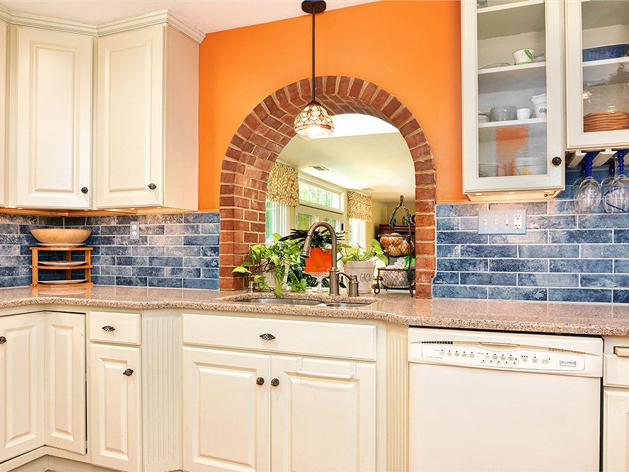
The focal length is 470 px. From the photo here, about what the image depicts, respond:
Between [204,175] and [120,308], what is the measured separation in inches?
38.6

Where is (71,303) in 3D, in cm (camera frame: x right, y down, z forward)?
(-119, 33, 232)

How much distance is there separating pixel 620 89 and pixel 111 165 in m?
2.53

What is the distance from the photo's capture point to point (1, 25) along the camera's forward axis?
2.55m

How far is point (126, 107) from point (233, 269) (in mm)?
1102

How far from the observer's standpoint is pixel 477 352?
1677 mm

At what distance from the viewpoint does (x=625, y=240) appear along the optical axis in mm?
2065

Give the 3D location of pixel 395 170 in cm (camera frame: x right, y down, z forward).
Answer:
(129, -105, 751)

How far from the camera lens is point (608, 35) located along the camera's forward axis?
1.86 metres

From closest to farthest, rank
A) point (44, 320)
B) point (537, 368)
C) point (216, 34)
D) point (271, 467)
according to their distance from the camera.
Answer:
point (537, 368), point (271, 467), point (44, 320), point (216, 34)

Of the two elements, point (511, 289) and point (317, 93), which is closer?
point (511, 289)

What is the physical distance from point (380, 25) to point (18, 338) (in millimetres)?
2408

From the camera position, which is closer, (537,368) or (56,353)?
(537,368)

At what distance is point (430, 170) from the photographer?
2.34 meters

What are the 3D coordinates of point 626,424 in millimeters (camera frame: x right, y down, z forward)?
(1024, 620, 1533)

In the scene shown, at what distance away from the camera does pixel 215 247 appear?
2819 millimetres

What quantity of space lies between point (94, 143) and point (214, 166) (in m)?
0.69

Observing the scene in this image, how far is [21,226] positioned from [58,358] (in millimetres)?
1063

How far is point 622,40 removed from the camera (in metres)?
1.84

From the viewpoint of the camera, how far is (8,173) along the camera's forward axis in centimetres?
259

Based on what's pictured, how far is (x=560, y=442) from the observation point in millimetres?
1588

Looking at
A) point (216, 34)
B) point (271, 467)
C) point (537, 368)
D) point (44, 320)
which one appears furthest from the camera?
point (216, 34)

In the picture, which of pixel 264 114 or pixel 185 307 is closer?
pixel 185 307
